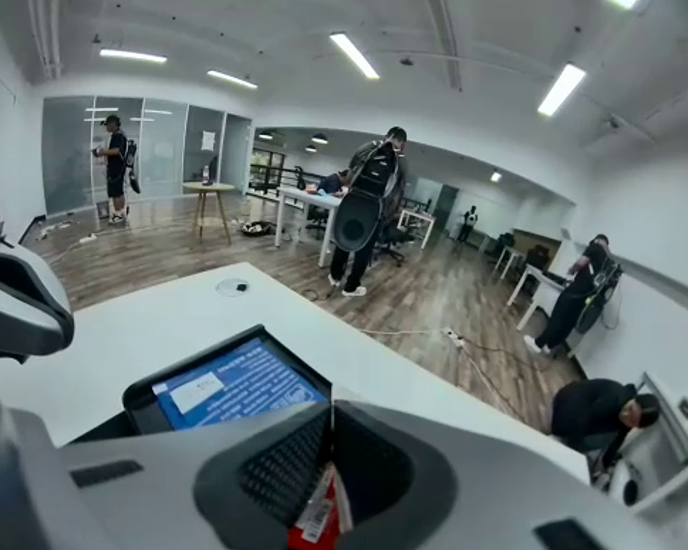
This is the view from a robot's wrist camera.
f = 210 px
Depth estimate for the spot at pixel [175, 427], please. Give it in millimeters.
93 millimeters or so.
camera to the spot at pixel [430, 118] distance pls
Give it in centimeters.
Somewhere near 328.8 centimeters.
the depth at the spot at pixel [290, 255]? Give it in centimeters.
The depth is 257.5 centimeters.
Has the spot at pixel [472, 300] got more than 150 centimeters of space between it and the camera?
yes
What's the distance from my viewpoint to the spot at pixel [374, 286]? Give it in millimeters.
I'd estimate 2347 millimeters.
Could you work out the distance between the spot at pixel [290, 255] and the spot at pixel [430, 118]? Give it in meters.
That's roughly 3.441 meters.
